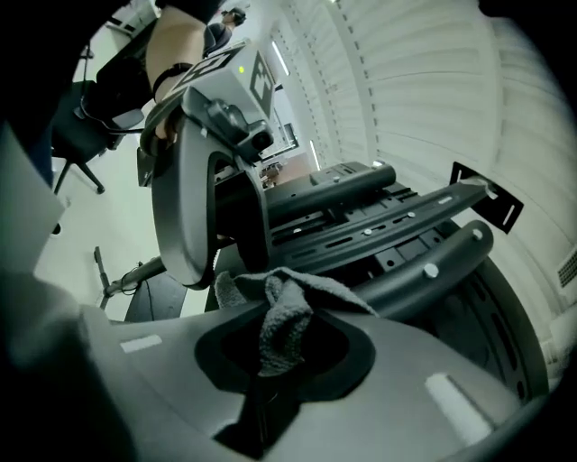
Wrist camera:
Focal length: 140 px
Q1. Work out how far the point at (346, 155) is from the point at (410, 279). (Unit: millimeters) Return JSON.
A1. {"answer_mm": 3786}

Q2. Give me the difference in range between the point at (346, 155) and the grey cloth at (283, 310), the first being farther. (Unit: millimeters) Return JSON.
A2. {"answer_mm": 2967}

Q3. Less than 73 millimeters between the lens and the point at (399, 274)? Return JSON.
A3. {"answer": false}

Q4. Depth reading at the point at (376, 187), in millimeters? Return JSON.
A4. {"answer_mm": 247}

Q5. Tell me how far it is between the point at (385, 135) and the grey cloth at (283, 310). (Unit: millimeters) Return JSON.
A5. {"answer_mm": 2553}

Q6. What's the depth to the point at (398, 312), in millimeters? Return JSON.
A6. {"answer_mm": 82}

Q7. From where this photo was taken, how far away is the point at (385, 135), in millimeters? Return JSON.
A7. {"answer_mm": 1549}

